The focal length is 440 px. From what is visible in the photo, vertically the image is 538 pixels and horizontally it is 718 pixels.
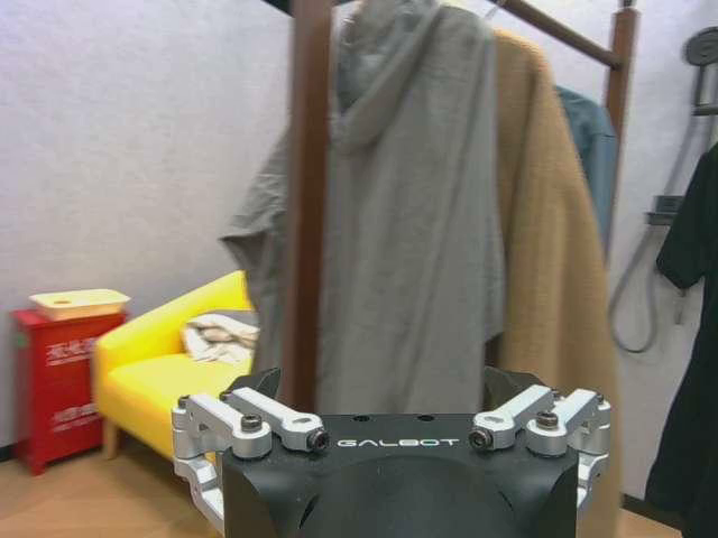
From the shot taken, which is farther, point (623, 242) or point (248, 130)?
point (248, 130)

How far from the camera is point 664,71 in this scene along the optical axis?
59.90 inches

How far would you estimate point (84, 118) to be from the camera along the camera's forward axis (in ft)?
5.285

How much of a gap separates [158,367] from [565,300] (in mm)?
1575

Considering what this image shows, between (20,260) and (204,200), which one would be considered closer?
(20,260)

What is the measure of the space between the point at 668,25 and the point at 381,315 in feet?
5.678

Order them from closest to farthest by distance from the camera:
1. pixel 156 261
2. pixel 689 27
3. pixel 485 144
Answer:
pixel 485 144 < pixel 689 27 < pixel 156 261

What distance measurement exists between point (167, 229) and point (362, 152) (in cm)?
165.3

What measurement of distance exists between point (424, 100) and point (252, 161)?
6.455 feet

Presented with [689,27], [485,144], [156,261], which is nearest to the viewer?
[485,144]

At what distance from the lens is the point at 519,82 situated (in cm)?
43.2

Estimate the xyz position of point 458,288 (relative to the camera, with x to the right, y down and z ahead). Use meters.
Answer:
(0.086, 0.012, 0.391)

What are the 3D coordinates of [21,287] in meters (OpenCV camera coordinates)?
(-1.203, 0.043, 1.551)

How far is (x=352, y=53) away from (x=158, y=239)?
162.8cm

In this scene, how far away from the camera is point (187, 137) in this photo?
1.923m

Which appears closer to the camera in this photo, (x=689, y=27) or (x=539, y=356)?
(x=539, y=356)

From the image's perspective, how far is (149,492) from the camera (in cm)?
145.3

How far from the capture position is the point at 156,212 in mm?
1877

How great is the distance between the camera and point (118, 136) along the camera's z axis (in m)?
1.716

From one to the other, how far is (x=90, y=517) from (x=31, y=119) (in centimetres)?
132.3

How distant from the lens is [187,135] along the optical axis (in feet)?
6.309

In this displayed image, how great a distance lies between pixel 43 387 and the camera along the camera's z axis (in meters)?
1.511

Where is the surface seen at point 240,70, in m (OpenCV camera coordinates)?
(-0.567, -0.967, 2.066)
